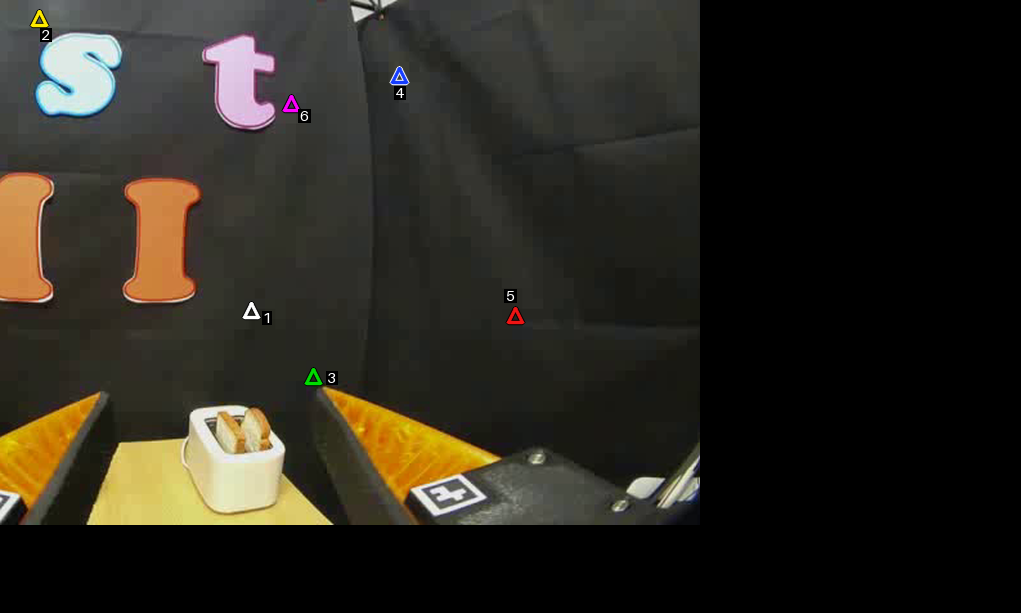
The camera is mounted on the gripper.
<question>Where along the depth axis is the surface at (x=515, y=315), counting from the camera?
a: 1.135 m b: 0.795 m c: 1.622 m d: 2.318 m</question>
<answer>b: 0.795 m</answer>
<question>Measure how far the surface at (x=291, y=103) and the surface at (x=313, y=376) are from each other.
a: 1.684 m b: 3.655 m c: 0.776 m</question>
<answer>c: 0.776 m</answer>
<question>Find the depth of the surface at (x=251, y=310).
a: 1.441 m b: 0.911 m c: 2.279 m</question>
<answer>b: 0.911 m</answer>
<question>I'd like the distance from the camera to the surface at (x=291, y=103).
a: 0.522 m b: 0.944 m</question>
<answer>b: 0.944 m</answer>
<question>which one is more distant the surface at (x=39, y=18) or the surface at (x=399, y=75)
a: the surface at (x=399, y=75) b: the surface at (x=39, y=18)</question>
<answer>a: the surface at (x=399, y=75)</answer>
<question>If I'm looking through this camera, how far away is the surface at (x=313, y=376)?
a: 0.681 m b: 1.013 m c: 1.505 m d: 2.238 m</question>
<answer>b: 1.013 m</answer>
